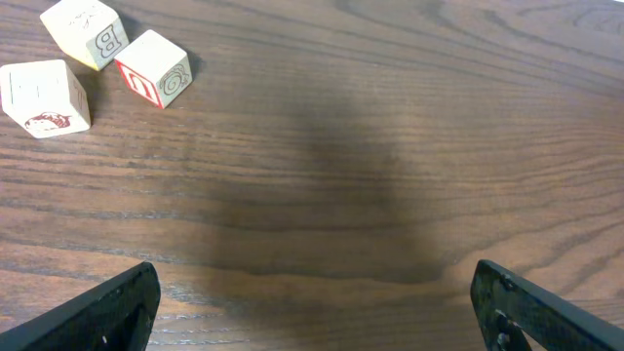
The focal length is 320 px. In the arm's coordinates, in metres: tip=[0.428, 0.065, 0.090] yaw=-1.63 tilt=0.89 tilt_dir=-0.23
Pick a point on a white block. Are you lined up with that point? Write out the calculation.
White block: pixel (44, 96)
Going straight down, the gripper lands at: (274, 306)
Offset right in the picture: about -0.133 m
Offset up in the picture: about 0.099 m
Picture right, in the arm's axes = (cos(yaw), sin(yaw)) = (cos(-1.63), sin(-1.63)) = (-0.059, -0.998)
Picture up, in the arm's axes = (-sin(yaw), cos(yaw)) = (0.998, -0.059)
Move = offset right * picture right + offset up * picture up = -0.133 * (-0.059, -0.998) + 0.099 * (0.998, -0.059) = (0.107, 0.127) m
Target = tip + move = (0.428, 0.065) + (0.107, 0.127) = (0.535, 0.192) m
Length of the move = sqrt(0.107^2 + 0.127^2) = 0.166 m
Lined up (within 0.02 m)? 0.166 >= 0.02, so no
